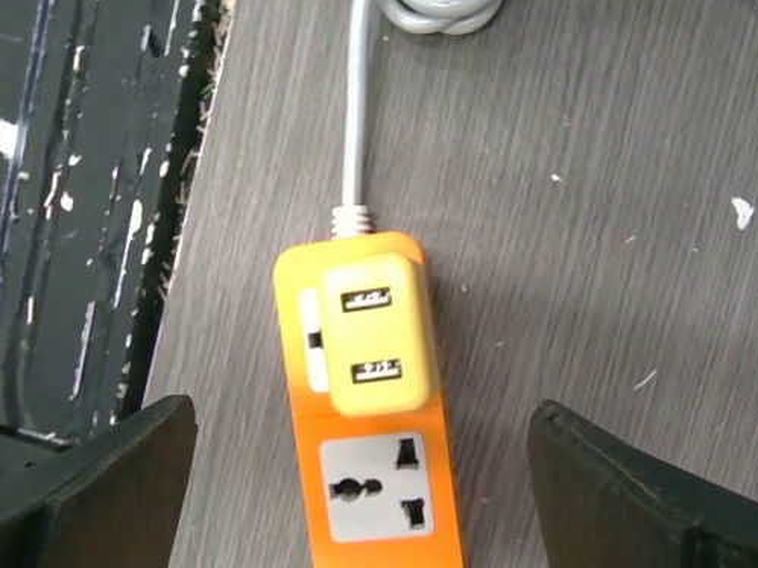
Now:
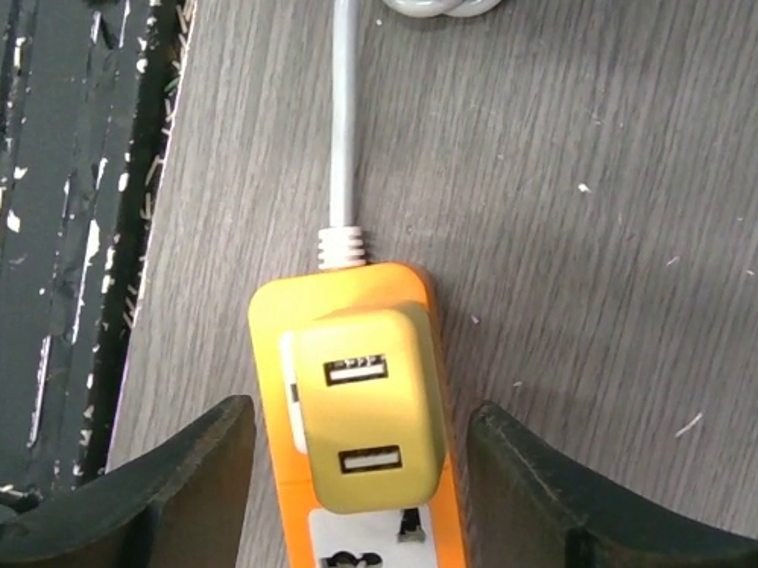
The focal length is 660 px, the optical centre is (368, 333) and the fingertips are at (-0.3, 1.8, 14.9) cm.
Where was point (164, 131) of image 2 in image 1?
[199, 128]
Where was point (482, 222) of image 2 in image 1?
[470, 206]
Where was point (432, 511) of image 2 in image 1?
[425, 440]
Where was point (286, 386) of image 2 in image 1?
[304, 335]
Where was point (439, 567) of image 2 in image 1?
[431, 491]
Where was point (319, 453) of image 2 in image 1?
[335, 366]
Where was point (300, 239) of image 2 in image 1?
[315, 218]
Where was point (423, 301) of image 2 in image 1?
[420, 263]
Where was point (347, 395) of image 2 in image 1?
[358, 320]
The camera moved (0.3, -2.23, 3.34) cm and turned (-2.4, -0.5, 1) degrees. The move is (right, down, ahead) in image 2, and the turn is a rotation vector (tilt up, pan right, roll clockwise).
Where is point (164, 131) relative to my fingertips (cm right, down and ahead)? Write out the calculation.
In image 1: (199, 128)
Lens distortion: small
Without the rotation = (199, 128) rotated by (2.4, 0.5, -1) degrees = (199, 101)
Parallax in x = 199 - 164 = 35 px
Pixels from centre = 199 - 368 = -169 px
Depth = (focal length * move right - pixels from centre * move ahead) / parallax = (660 * 0.3 - (-169) * 3.34) / 35 = (198 - (-564.46)) / 35 = 762.46 / 35 = 21.8 cm
Right of the camera = (x - centre x) * depth / focal length = (164 - 368) * 21.8 / 660 = -6.7 cm
Down from the camera = (y - centre y) * depth / focal length = (131 - 333) * 21.8 / 660 = -6.7 cm
Offset = (right, down, depth) - fingertips = (-6.7, -6.7, 21.8) - (-0.3, 1.8, 14.9) = (-6.4, -8.5, 6.9) cm
Between the fingers? no
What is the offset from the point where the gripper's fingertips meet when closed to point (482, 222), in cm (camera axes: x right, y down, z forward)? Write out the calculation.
In image 1: (470, 206)
Lens distortion: small
Without the rotation = (470, 206) rotated by (2.4, 0.5, -1) degrees = (474, 175)
Parallax in y = 175 - 222 = -47 px
Pixels from centre = 175 - 333 = -158 px
Depth = (focal length * move down - pixels from centre * move ahead) / parallax = (660 * (-2.23) - (-158) * 3.34) / (-47) = (-1471.8 - (-527.72)) / (-47) = -944.08 / (-47) = 20.1 cm
Right of the camera = (x - centre x) * depth / focal length = (482 - 368) * 20.1 / 660 = 3.5 cm
Down from the camera = (y - centre y) * depth / focal length = (222 - 333) * 20.1 / 660 = -3.4 cm
Offset = (right, down, depth) - fingertips = (3.5, -3.4, 20.1) - (-0.3, 1.8, 14.9) = (3.8, -5.2, 5.2) cm
Between the fingers? no
